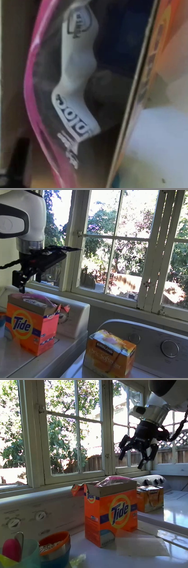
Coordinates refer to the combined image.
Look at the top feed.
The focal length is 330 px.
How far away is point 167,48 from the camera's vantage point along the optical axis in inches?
16.55

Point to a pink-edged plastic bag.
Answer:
(76, 72)

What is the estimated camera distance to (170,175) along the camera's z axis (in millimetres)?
505

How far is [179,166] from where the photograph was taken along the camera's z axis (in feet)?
1.616

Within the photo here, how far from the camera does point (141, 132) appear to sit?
1.597ft

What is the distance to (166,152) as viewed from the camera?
488 mm

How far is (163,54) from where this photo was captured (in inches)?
16.74

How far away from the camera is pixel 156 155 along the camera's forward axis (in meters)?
0.497
